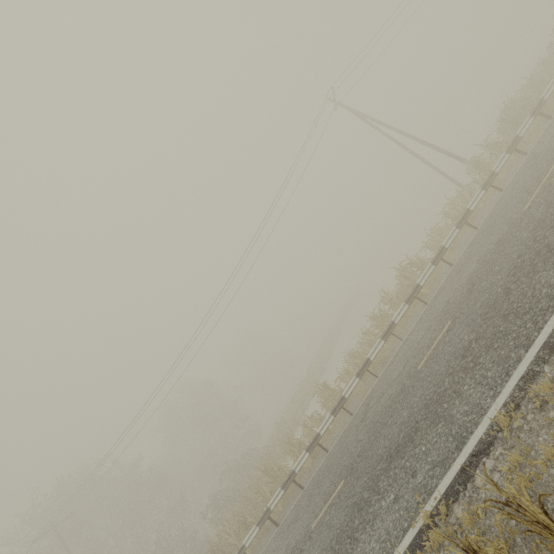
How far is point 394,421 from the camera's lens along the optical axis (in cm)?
779

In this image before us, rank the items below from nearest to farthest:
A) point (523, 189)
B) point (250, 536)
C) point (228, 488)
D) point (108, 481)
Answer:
point (523, 189) < point (250, 536) < point (228, 488) < point (108, 481)

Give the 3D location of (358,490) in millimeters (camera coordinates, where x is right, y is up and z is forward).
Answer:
(2148, -5603, 7273)

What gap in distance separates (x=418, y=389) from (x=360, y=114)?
1997cm

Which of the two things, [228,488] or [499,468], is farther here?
[228,488]

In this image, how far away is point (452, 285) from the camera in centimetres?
1036

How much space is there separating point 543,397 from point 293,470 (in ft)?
36.4

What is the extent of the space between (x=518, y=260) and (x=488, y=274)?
1.09 meters

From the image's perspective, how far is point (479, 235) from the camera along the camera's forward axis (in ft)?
36.4

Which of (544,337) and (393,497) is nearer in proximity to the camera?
(544,337)

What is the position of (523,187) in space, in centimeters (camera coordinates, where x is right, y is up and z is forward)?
(869, 316, 977)

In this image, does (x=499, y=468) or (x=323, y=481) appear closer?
(x=499, y=468)

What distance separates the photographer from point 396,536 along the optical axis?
5145 millimetres

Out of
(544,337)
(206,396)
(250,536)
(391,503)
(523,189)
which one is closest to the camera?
(544,337)

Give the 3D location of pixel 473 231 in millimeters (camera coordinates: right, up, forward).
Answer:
(9181, 2119, 12914)

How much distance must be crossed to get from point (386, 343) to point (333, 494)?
807 cm

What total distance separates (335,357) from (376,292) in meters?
10.9

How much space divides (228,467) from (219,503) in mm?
4074

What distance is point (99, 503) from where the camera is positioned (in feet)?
98.1

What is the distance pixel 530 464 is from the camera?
3.90m
